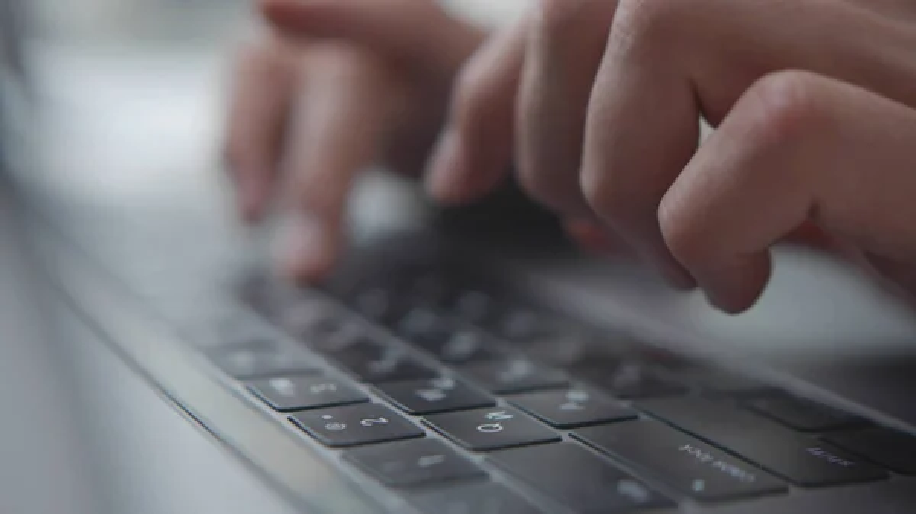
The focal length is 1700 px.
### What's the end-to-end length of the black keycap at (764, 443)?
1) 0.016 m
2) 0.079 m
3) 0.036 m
3

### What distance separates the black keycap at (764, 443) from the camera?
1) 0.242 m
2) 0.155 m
1

